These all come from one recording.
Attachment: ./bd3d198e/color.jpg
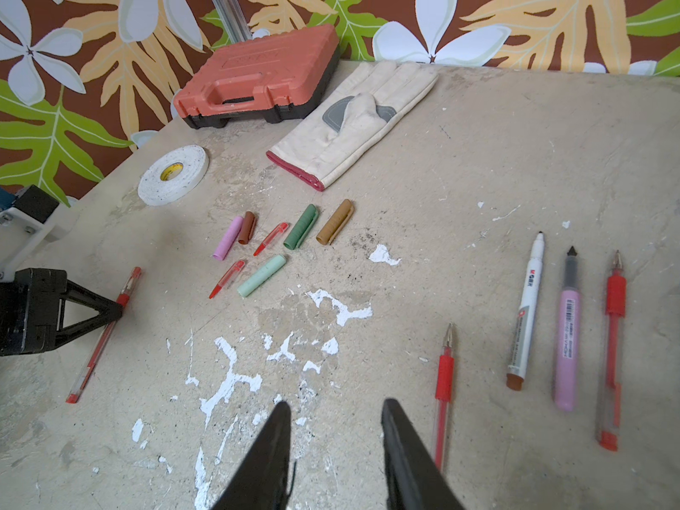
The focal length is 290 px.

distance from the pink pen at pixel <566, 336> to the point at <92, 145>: 29.7 inches.
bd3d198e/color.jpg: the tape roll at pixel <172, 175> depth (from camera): 18.0 inches.
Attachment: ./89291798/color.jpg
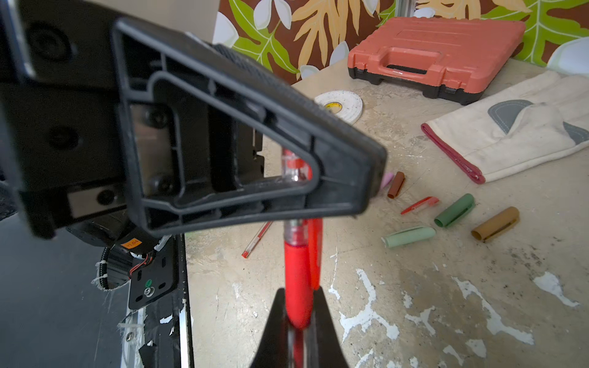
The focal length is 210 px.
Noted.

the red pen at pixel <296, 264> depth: 2.8 inches.
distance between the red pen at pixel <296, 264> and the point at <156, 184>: 2.1 inches.
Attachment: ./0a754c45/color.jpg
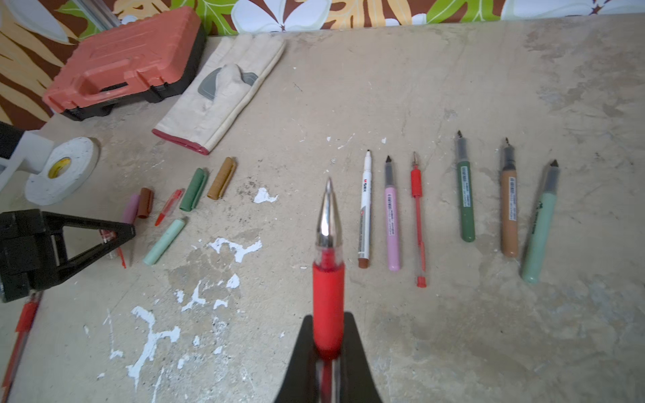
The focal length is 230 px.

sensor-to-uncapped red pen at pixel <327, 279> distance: 2.7 inches.
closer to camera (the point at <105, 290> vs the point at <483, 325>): The point at <483, 325>.
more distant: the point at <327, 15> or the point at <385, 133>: The point at <327, 15>.
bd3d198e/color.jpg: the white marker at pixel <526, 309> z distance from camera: 8.7 inches.
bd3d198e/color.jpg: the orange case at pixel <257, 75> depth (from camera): 17.8 inches.
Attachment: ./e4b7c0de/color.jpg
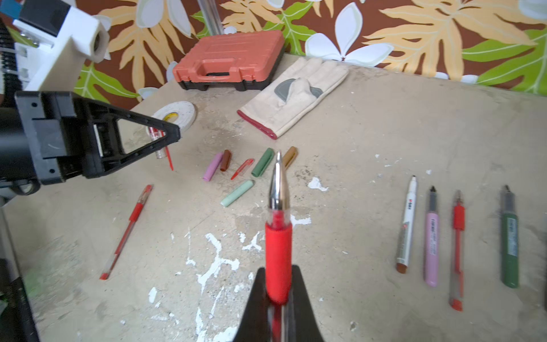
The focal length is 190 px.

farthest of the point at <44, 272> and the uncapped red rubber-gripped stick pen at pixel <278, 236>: The point at <44, 272>.
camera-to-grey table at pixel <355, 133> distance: 13.7 inches.
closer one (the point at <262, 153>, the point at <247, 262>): The point at <247, 262>.
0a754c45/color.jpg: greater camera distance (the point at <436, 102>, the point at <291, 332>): The point at <436, 102>.
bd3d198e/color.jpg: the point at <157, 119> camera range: 24.0 inches.
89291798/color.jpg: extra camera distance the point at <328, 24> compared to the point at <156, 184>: 18.7 inches.
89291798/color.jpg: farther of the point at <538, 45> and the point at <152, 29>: The point at <538, 45>.
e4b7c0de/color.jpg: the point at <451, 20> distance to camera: 13.8 inches.
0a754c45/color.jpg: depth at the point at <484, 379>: 6.7 inches.
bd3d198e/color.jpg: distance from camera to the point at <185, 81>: 24.8 inches.
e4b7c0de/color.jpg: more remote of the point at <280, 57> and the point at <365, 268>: The point at <280, 57>.
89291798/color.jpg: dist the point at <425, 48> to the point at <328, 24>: 10.5 inches.
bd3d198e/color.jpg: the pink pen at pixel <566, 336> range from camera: 8.1 inches.
